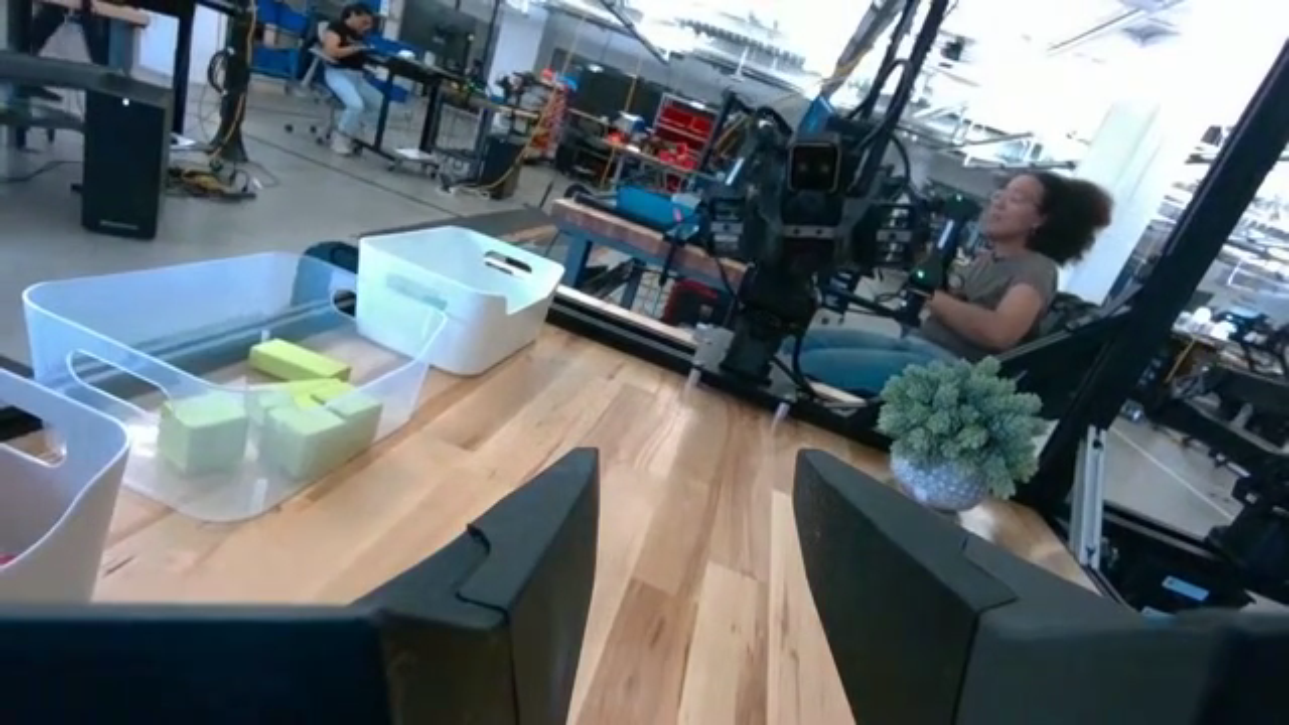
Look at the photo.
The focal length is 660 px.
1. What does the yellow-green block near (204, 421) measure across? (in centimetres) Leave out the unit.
4.1
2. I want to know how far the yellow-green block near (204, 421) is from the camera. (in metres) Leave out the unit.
0.291
